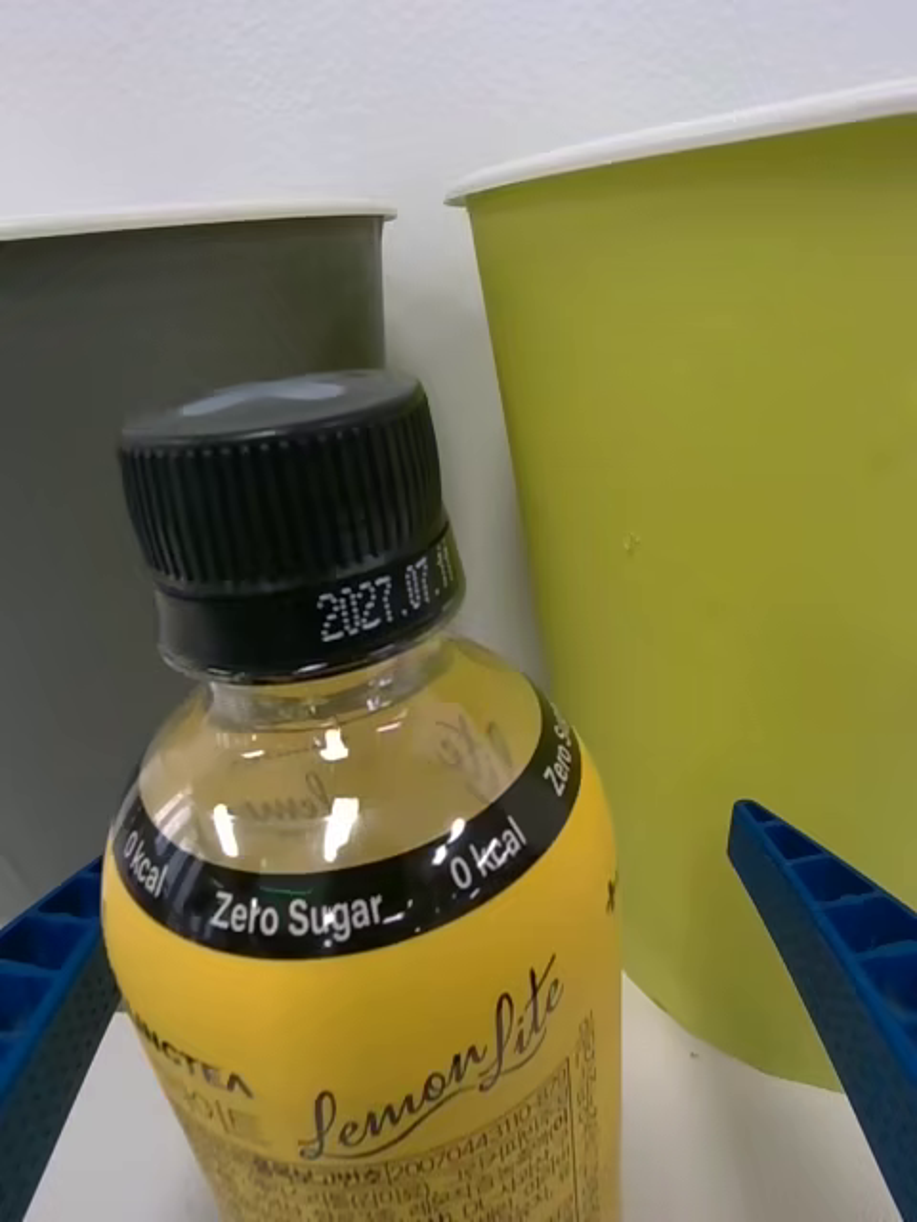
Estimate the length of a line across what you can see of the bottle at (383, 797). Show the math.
Actual span ≈ 5.5 cm
Opposite edges: (127, 797), (600, 797)
Span in the image = 600 − 127 = 473 px
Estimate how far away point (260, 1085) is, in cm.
7.0
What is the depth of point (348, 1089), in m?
0.069
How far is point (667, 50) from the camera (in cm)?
23.9
